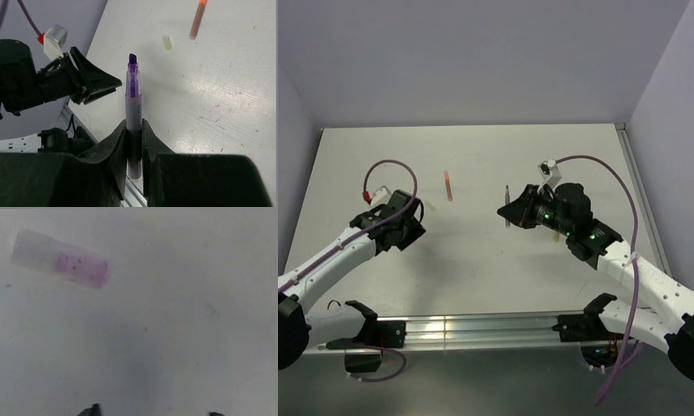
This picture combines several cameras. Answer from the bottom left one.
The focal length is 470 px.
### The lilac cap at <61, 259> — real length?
The true length of the lilac cap at <61, 259>, not its pixel size, is 4 cm.

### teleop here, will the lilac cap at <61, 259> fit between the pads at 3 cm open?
yes

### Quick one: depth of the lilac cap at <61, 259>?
The lilac cap at <61, 259> lies at roughly 20 cm from the camera.

